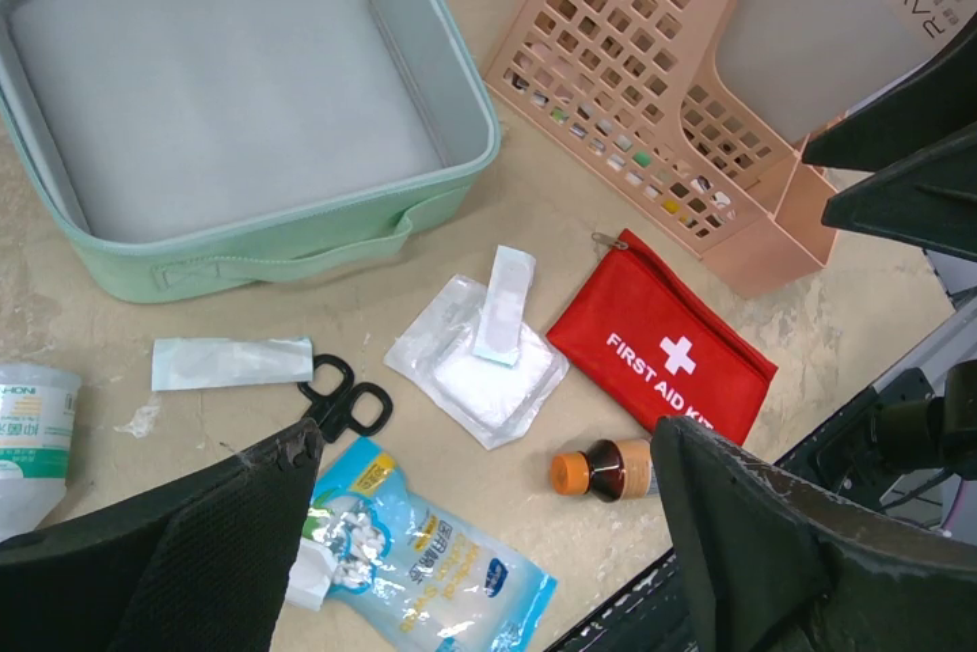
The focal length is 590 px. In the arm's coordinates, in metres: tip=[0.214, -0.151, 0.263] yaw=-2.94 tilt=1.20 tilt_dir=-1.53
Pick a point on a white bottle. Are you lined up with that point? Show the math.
White bottle: at (6, 435)
Where the gripper would land, going straight down: (362, 490)
Gap right in the picture ≈ -0.169 m
Gap up in the picture ≈ 0.017 m
Picture right, in the arm's axes = (cos(yaw), sin(yaw)) = (cos(-2.94), sin(-2.94)) = (-0.980, -0.200)
Picture up, in the arm's axes = (-sin(yaw), cos(yaw)) = (0.200, -0.980)
Move = gap right × picture right + gap up × picture up = -0.169 × (-0.980, -0.200) + 0.017 × (0.200, -0.980) = (0.169, 0.017) m
Goal = tip + move = (0.214, -0.151) + (0.169, 0.017) = (0.383, -0.134) m
Distance to move = √(0.169² + 0.017²) = 0.170 m
Lined up (within 0.02 m)? 0.170 ≥ 0.02, so no
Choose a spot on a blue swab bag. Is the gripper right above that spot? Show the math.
Blue swab bag: at (419, 557)
Where the gripper would land, going straight down: (362, 490)
Gap right in the picture ≈ 0.037 m
Gap up in the picture ≈ -0.038 m
Picture right, in the arm's axes = (cos(yaw), sin(yaw)) = (cos(-2.94), sin(-2.94)) = (-0.980, -0.200)
Picture up, in the arm's axes = (-sin(yaw), cos(yaw)) = (0.200, -0.980)
Move = gap right × picture right + gap up × picture up = 0.037 × (-0.980, -0.200) + (-0.038) × (0.200, -0.980) = (-0.044, 0.030) m
Goal = tip + move = (0.214, -0.151) + (-0.044, 0.030) = (0.170, -0.121) m
Distance to move = √((-0.044)² + 0.030²) = 0.053 m
Lined up (within 0.02 m)? 0.053 ≥ 0.02, so no
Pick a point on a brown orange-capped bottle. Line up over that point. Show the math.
Brown orange-capped bottle: at (605, 470)
Where the gripper would land, going straight down: (362, 490)
Gap right in the picture ≈ 0.159 m
Gap up in the picture ≈ 0.017 m
Picture right, in the arm's axes = (cos(yaw), sin(yaw)) = (cos(-2.94), sin(-2.94)) = (-0.980, -0.200)
Picture up, in the arm's axes = (-sin(yaw), cos(yaw)) = (0.200, -0.980)
Move = gap right × picture right + gap up × picture up = 0.159 × (-0.980, -0.200) + 0.017 × (0.200, -0.980) = (-0.152, -0.048) m
Goal = tip + move = (0.214, -0.151) + (-0.152, -0.048) = (0.062, -0.199) m
Distance to move = √((-0.152)² + (-0.048)²) = 0.159 m
Lined up before the move (within 0.02 m)? 0.159 ≥ 0.02, so no
